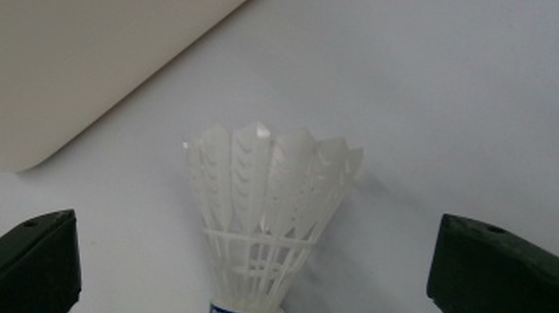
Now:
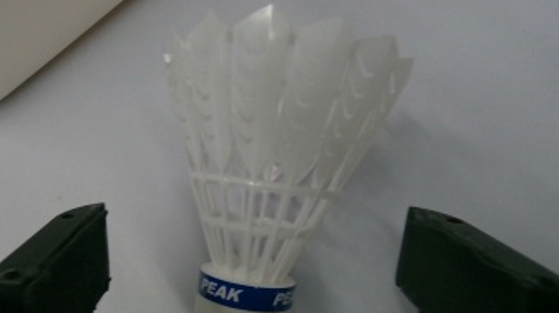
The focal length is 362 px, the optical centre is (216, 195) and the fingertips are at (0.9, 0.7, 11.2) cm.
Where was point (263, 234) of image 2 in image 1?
[258, 275]
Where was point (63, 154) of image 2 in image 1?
[97, 207]
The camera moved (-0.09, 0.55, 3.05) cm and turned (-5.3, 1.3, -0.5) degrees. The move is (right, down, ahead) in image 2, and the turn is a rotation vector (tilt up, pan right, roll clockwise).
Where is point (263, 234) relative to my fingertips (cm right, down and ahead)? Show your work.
Match in image 1: (258, 275)
Lens distortion: small
Without the rotation = (258, 275) rotated by (5.3, -1.3, 0.5) degrees = (249, 241)
Parallax in x = 249 - 263 = -14 px
Pixels from centre = 249 - 216 = 33 px
Depth = (focal length * move right - pixels from centre * move ahead) / parallax = (362 * (-0.09) - 33 * 3.05) / (-14) = (-32.58 - 100.65) / (-14) = -133.23 / (-14) = 9.5 cm
Right of the camera = (x - centre x) * depth / focal length = (263 - 216) * 9.5 / 362 = 1.2 cm
Down from the camera = (y - centre y) * depth / focal length = (234 - 195) * 9.5 / 362 = 1.0 cm
From the fingertips = (right, down, depth) - fingertips = (1.2, 1.0, 9.5) - (0.9, 0.7, 11.2) = (0.3, 0.3, -1.7) cm
If I closed now, would that point be between the fingertips? yes
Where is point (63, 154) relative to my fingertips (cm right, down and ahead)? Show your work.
Match in image 1: (97, 207)
Lens distortion: small
Without the rotation = (97, 207) rotated by (5.3, -1.3, 0.5) degrees = (88, 172)
Parallax in x = 88 - 63 = 25 px
Pixels from centre = 88 - 216 = -128 px
Depth = (focal length * move right - pixels from centre * move ahead) / parallax = (362 * (-0.09) - (-128) * 3.05) / 25 = (-32.58 - (-390.4)) / 25 = 357.82 / 25 = 14.3 cm
Right of the camera = (x - centre x) * depth / focal length = (63 - 216) * 14.3 / 362 = -6.0 cm
Down from the camera = (y - centre y) * depth / focal length = (154 - 195) * 14.3 / 362 = -1.6 cm
From the fingertips = (right, down, depth) - fingertips = (-6.0, -1.6, 14.3) - (0.9, 0.7, 11.2) = (-6.9, -2.3, 3.1) cm
If I closed now, would that point be between the fingertips? no
